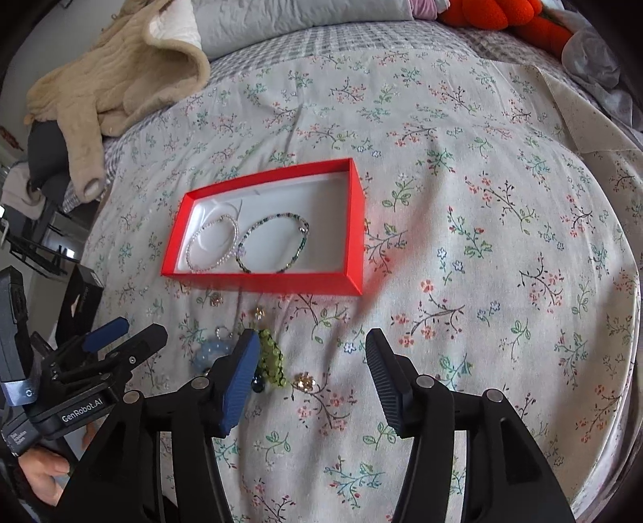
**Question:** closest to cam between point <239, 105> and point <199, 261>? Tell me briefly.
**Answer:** Looks like point <199, 261>.

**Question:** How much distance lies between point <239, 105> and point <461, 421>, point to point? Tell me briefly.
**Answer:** Roughly 49.3 cm in a straight line.

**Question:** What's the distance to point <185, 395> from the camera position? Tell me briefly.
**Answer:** 6.8 cm.

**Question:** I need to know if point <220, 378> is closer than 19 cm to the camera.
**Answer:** Yes.

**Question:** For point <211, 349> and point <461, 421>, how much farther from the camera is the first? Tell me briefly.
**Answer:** Point <211, 349> sits 16.4 cm further back.

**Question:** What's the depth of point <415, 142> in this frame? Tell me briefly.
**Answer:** The camera is 22.7 cm from point <415, 142>.

